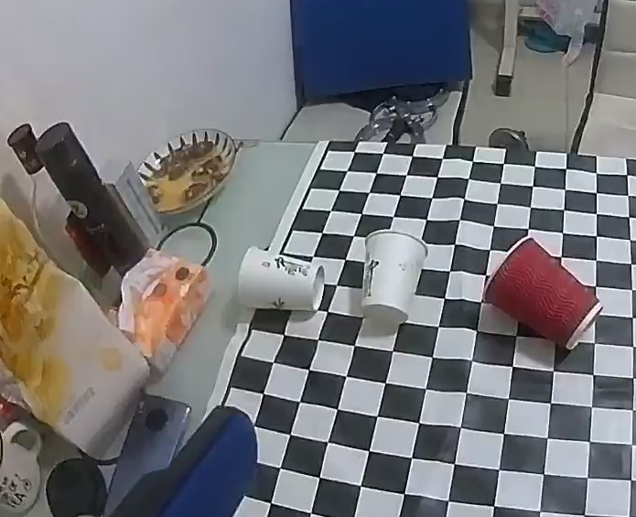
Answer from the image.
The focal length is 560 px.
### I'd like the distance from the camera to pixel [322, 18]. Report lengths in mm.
Roughly 1343 millimetres.

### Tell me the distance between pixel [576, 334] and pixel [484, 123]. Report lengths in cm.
Roughly 153.5 centimetres.

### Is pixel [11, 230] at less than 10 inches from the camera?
No.

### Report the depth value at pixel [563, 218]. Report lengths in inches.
Roughly 26.9 inches.

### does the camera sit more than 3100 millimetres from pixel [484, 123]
No.

